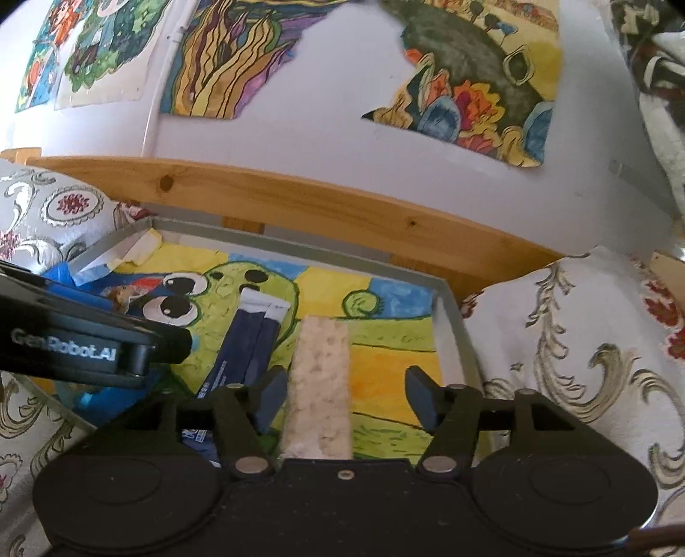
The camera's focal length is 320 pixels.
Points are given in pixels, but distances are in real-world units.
What distance separates the spot at pixel (589,279) from the spot at pixel (206,480)?
10.9 inches

Is the spot at pixel (331,33) at a shallower depth than the spot at pixel (589,279)? (yes/no)
no

So how far away from us is the spot at pixel (286,515) in this picture?
1.7 inches

camera to the spot at pixel (270,29) distance pls
11.9 inches

